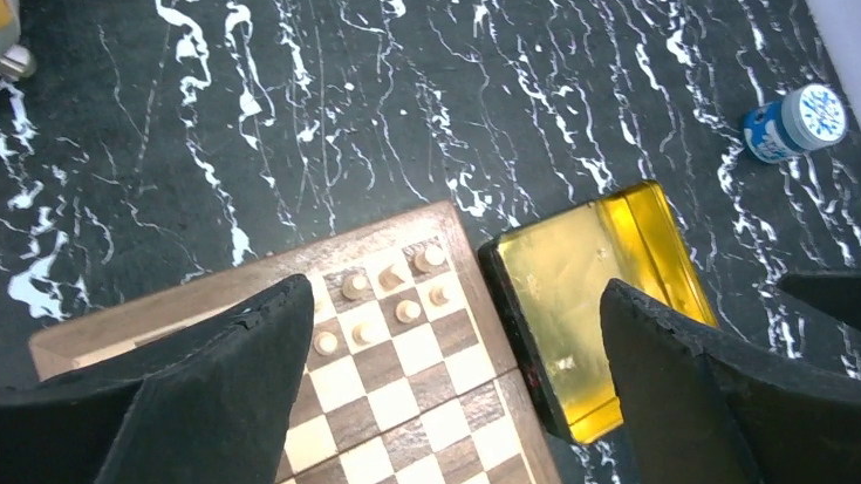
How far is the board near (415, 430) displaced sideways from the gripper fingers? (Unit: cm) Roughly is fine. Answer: 3 centimetres to the left, more or less.
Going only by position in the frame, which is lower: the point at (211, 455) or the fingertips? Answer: The point at (211, 455) is lower in the frame.
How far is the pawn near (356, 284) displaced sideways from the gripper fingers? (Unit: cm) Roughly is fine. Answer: 7 centimetres to the left, more or less.
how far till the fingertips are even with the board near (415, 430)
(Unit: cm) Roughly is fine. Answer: Approximately 4 centimetres.
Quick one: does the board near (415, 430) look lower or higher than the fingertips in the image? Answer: In the image, the board near (415, 430) appears lower than the fingertips.
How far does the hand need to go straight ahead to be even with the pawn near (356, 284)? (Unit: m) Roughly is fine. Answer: Looks like 0.12 metres.
